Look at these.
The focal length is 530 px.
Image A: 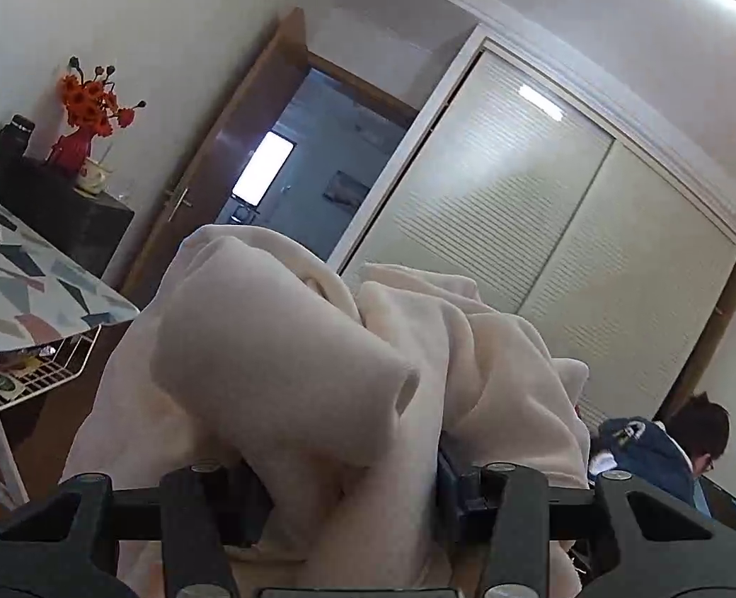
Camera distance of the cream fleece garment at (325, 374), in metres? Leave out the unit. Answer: 0.10
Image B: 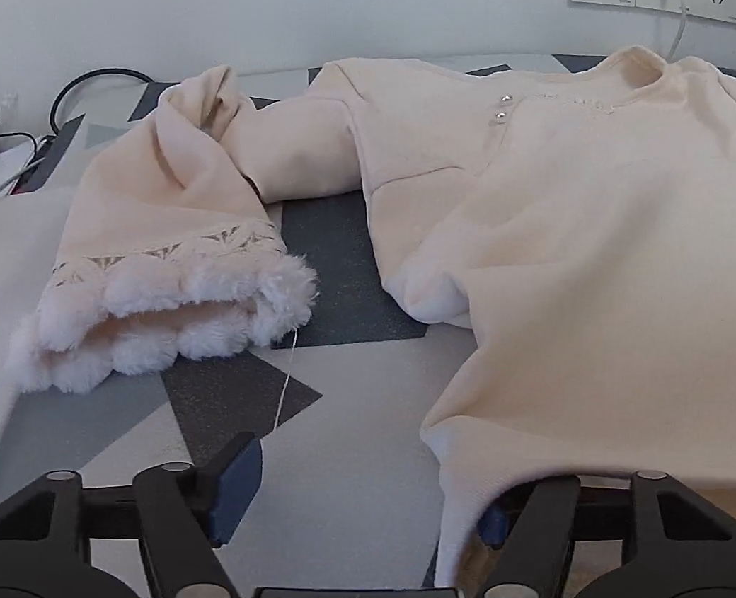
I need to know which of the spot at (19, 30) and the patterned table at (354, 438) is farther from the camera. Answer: spot at (19, 30)
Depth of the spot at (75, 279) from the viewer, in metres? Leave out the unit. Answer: 0.21
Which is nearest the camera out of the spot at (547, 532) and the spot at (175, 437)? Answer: spot at (547, 532)
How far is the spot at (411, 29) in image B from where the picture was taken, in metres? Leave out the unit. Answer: 0.51
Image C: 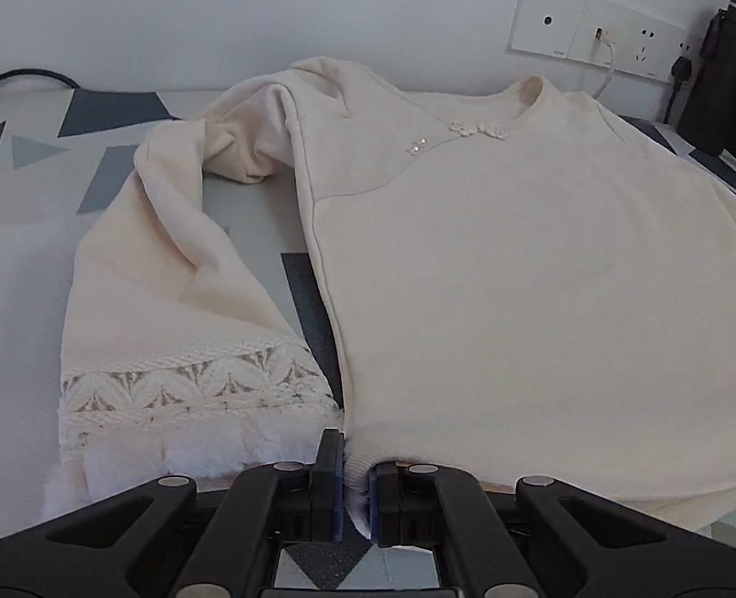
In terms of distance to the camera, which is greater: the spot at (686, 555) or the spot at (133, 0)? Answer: spot at (133, 0)
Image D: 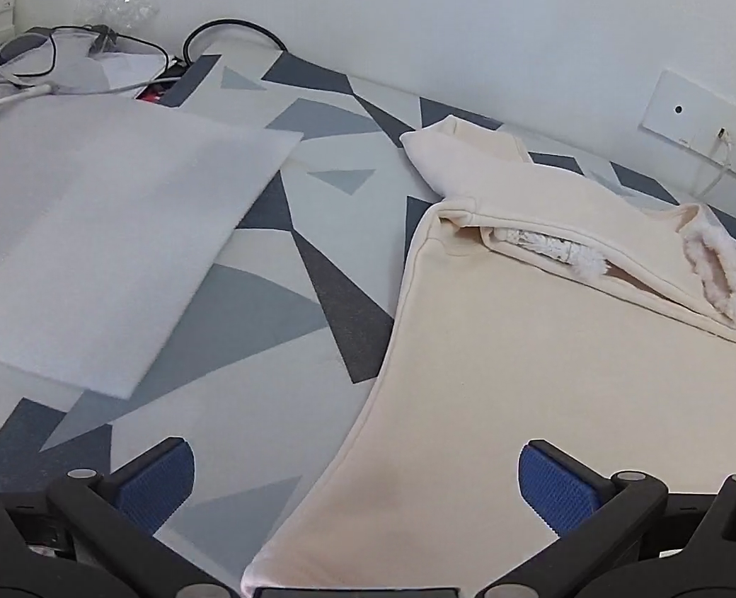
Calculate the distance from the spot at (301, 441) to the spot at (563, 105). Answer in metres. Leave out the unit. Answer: 0.57
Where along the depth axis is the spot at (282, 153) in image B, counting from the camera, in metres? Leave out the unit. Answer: 0.29
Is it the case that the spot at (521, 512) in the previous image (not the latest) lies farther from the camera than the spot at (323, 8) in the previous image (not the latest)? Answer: No
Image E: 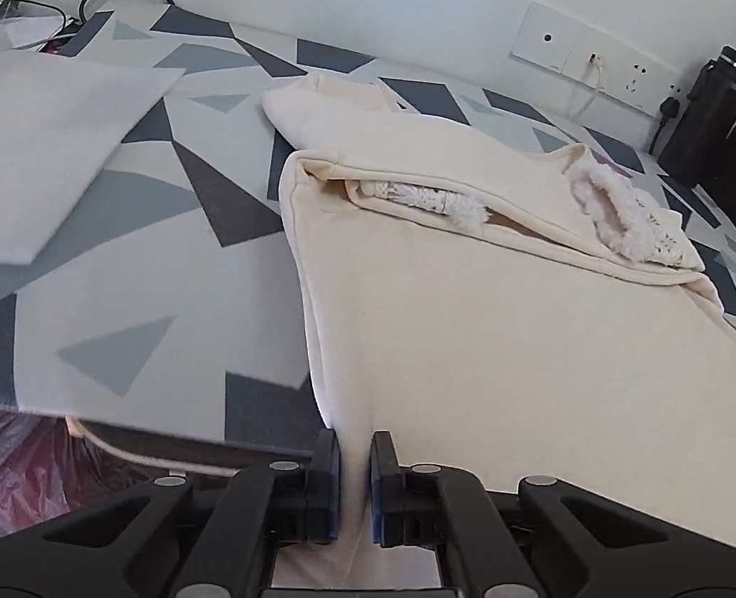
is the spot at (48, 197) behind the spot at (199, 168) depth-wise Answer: No
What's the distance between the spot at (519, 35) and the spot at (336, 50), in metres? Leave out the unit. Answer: 0.26
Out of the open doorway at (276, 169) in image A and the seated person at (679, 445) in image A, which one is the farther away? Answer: open doorway
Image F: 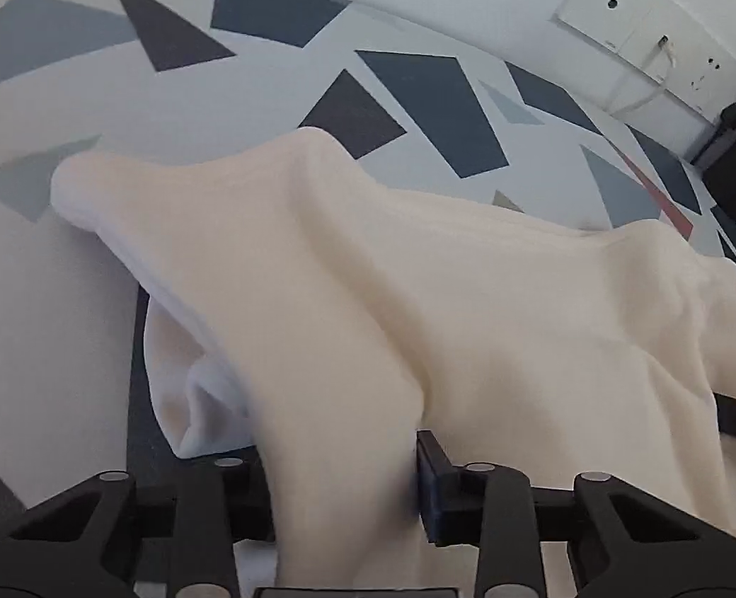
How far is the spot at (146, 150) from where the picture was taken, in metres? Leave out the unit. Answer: 0.21
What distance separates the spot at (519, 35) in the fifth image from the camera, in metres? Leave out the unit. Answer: 0.66
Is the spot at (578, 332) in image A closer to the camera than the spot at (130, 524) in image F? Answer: No
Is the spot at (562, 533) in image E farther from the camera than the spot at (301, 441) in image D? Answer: No
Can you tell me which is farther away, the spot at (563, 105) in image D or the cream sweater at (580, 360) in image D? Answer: spot at (563, 105) in image D
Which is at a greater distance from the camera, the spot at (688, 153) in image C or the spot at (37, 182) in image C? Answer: spot at (688, 153) in image C
